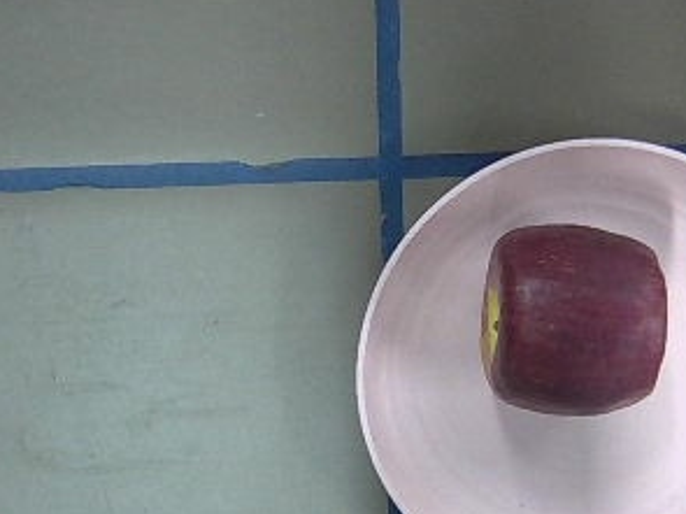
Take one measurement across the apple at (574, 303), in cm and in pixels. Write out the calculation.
Actual size: about 7.3 cm
Endpoints: (574, 224), (574, 415)
Size in the image = 415 - 224 = 191 px
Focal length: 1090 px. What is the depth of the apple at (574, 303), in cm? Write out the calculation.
Depth = focal length * actual size / size in the image = 1090 * 7.3 / 191 = 41.7 cm
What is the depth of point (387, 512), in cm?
49.4
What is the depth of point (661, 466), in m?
0.487
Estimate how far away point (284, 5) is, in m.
0.448
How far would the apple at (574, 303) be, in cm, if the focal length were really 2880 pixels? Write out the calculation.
Depth = focal length * actual size / size in the image = 2880 * 7.3 / 191 = 110.1 cm
